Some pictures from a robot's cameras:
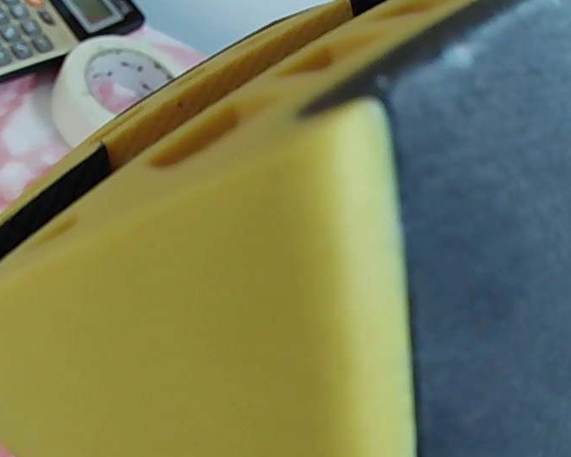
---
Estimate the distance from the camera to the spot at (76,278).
3.8 cm
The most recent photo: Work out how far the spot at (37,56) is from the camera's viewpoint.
39.7 cm
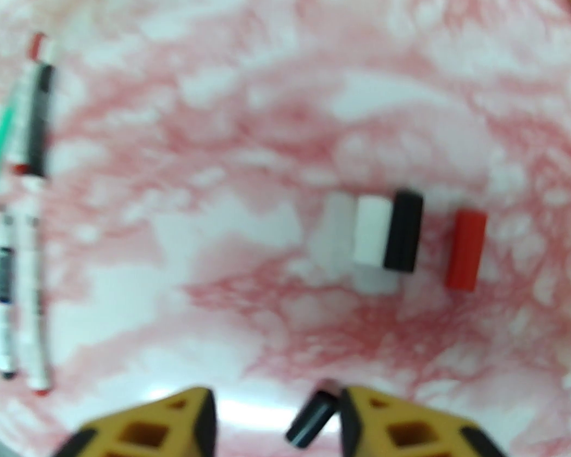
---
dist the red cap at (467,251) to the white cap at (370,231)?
4.8 cm
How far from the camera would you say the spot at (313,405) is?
15.9 cm
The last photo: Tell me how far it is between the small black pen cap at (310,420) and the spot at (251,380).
3.8 cm
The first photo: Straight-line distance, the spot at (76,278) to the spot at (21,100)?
41.3 cm
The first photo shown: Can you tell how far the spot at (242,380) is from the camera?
3.6 cm
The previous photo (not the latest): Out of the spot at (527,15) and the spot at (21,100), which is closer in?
The spot at (527,15)
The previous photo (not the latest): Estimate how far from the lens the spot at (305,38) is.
7.3 cm
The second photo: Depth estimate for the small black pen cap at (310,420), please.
15.7 cm
